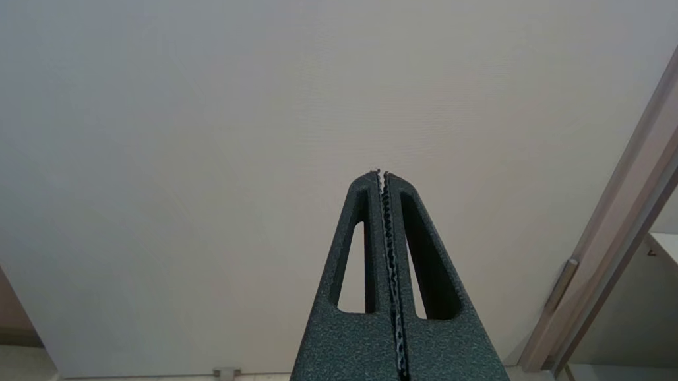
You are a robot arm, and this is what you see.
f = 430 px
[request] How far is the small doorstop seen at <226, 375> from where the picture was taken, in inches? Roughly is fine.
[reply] 31 inches
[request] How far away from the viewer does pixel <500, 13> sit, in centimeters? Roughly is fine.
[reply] 48 centimeters
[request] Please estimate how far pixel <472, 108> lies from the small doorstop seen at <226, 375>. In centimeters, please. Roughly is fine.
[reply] 65 centimeters
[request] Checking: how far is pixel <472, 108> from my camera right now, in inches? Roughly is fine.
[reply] 21 inches
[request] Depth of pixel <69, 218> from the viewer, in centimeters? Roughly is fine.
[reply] 62 centimeters
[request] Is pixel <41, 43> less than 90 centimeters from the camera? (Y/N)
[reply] Y
